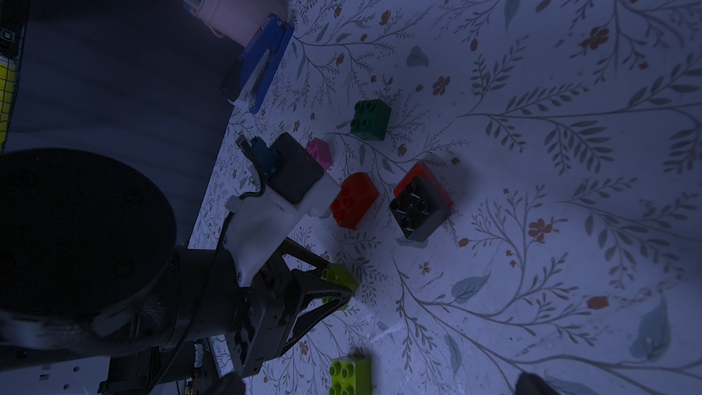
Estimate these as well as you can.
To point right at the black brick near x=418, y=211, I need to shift 0.9 inches right and 0.3 inches up.
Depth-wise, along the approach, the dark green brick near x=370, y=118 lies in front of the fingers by 9.0 inches.
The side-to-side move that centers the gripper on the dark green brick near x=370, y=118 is 0.6 inches left.
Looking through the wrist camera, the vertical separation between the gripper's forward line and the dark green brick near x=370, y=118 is 2.1 inches up.
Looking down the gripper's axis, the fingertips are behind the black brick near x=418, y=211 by 4.8 inches.
